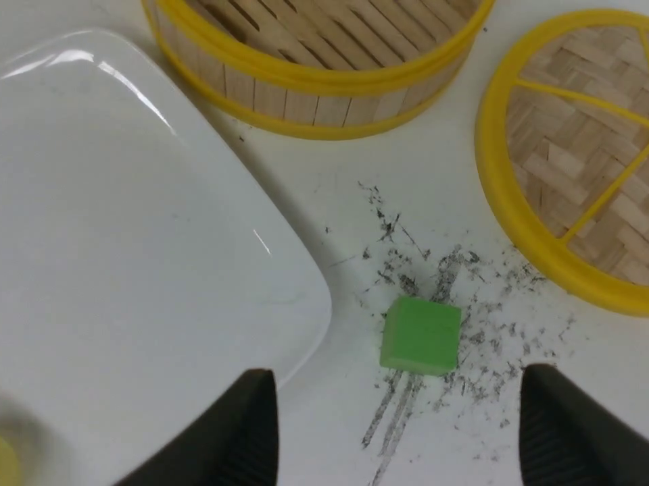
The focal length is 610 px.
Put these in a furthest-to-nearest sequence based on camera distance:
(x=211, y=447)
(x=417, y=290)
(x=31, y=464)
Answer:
1. (x=417, y=290)
2. (x=31, y=464)
3. (x=211, y=447)

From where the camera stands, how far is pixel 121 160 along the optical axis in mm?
372

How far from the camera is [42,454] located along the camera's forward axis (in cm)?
31.5

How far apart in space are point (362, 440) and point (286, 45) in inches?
9.16

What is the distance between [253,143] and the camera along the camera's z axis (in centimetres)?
39.1

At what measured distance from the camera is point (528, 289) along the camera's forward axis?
1.239 ft

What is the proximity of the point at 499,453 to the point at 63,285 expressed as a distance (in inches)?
10.18

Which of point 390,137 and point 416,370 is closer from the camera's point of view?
point 416,370

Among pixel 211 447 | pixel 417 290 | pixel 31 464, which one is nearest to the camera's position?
pixel 211 447

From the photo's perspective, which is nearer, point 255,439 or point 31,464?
point 255,439

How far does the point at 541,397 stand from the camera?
99 mm

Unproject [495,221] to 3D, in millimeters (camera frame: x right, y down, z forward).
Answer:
(111, -14, 392)

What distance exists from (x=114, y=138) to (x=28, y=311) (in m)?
0.110

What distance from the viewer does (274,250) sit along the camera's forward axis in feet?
1.186

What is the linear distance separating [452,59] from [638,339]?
21.1cm

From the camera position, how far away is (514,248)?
0.386m

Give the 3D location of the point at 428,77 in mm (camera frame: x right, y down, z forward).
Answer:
(61, -98, 360)

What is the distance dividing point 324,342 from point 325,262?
0.160 feet

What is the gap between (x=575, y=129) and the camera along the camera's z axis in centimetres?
38.8

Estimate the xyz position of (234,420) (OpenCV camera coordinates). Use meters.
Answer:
(-0.014, 0.027, 0.094)

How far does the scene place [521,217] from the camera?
374mm

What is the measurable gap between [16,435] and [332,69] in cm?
25.6
